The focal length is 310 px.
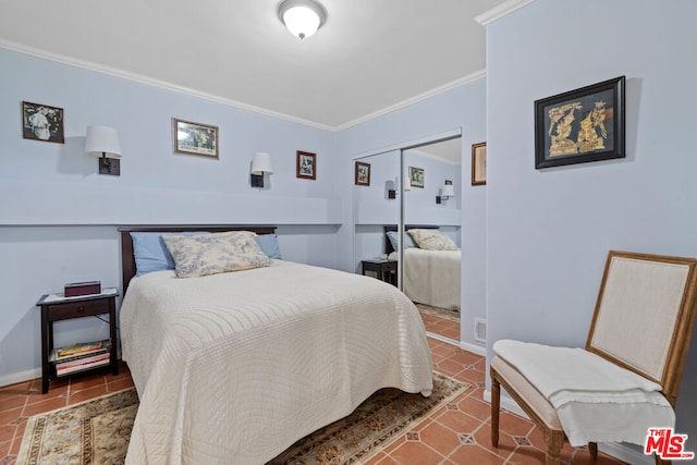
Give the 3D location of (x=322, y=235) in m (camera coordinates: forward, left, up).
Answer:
(4.09, 0.34, -0.04)

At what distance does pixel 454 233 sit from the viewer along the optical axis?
9.98 ft

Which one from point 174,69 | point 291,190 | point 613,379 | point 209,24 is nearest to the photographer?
point 613,379

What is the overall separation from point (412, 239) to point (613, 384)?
2.45 metres

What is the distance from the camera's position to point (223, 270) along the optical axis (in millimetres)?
2441

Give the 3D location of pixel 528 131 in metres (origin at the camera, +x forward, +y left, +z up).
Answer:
(1.78, -1.05, 0.59)

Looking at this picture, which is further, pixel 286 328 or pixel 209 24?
pixel 209 24

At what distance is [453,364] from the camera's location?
8.39 ft

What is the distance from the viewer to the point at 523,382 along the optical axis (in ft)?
4.37

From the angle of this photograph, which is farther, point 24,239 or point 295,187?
point 295,187

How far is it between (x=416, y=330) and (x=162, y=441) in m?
1.44

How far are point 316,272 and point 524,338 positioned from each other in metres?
1.45

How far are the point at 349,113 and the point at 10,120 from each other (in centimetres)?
290

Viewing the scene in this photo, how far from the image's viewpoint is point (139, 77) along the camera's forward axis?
2.70 m

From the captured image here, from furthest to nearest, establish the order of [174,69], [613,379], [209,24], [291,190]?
1. [291,190]
2. [174,69]
3. [209,24]
4. [613,379]

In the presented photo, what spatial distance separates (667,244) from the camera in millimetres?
1368

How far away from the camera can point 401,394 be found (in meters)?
2.09

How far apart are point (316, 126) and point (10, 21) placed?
8.78 ft

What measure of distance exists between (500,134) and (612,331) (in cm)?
120

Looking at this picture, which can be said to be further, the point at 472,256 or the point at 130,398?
the point at 472,256

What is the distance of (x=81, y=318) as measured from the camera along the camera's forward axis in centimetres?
246

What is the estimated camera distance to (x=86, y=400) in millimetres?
2021

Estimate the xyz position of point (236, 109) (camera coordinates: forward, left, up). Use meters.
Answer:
(3.31, 1.20, 1.33)
